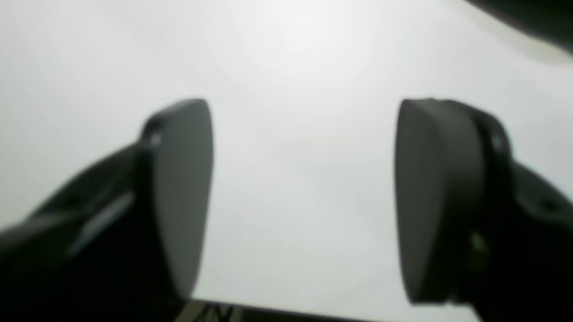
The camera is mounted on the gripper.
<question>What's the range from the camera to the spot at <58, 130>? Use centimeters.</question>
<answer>around 21.5 centimeters</answer>
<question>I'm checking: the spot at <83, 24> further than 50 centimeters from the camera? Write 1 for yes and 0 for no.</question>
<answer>0</answer>
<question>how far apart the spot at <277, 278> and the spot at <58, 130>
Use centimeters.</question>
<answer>around 11.5 centimeters</answer>
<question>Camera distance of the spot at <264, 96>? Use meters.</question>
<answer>around 0.217 meters</answer>
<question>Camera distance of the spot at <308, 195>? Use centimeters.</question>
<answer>around 20.1 centimeters</answer>
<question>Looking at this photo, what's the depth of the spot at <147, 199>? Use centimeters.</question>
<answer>around 8.4 centimeters</answer>
